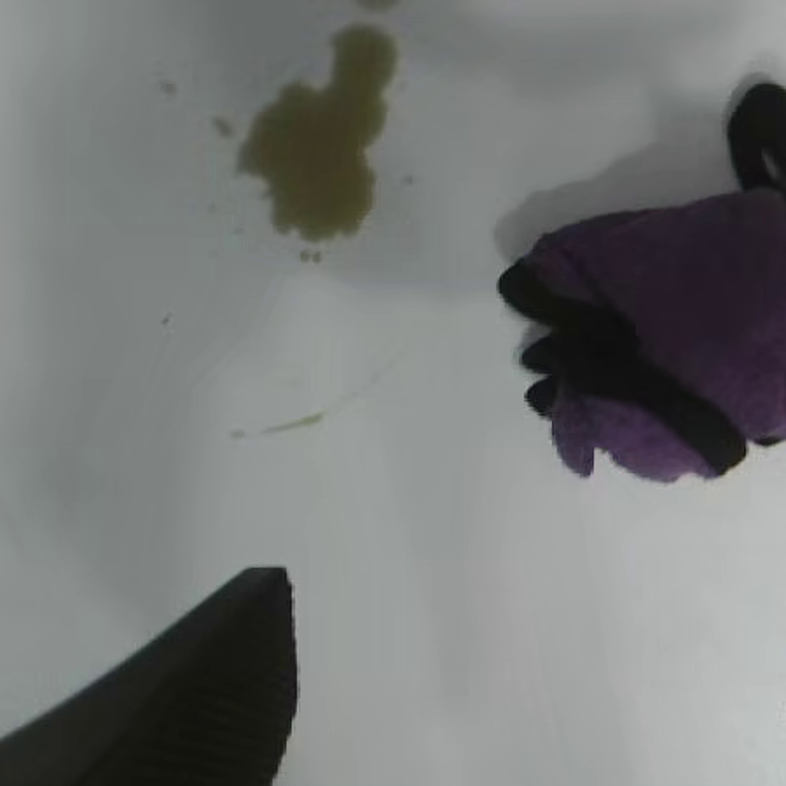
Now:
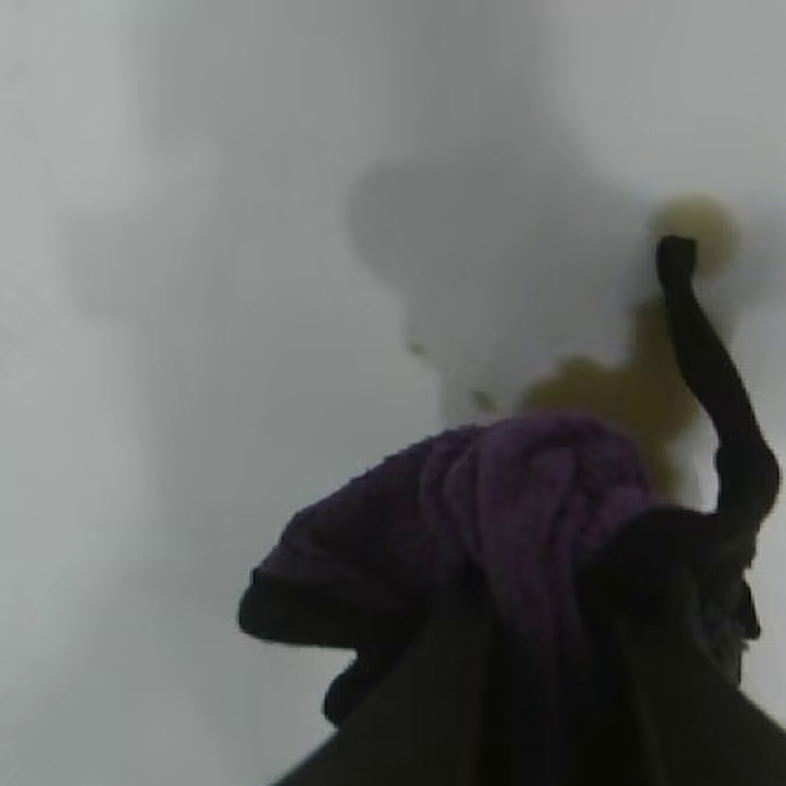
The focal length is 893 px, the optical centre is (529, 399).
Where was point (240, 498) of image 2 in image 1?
[37, 239]
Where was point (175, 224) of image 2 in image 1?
out of view
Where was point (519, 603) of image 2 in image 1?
moved
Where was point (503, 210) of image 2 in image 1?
out of view
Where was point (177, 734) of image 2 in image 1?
[12, 446]
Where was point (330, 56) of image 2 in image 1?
out of view
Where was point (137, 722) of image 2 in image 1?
out of view
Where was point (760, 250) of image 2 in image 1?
out of view
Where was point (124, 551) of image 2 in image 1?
out of view
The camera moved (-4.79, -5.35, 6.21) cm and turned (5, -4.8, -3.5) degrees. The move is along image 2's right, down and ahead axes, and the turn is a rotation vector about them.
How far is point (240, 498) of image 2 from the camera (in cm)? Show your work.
Same point in image 1: (37, 239)
Lens distortion: small
With the camera's turn undone = (37, 239) rotated by (-5, 4.8, 3.5) degrees = (143, 297)
Shift in y = 297 − 498 = -201 px
Pixels from centre = 297 − 399 = -102 px
Depth = (focal length × move down − pixels from centre × move ahead) ÷ shift = (893 × (-5.35) − (-102) × 6.21) ÷ (-201) = (-4777.55 − (-633.42)) ÷ (-201) = -4144.13 ÷ (-201) = 20.6 cm
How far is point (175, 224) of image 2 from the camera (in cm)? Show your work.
Same point in image 1: out of view, so can't triangulate
Depth ≈ 20.1 cm
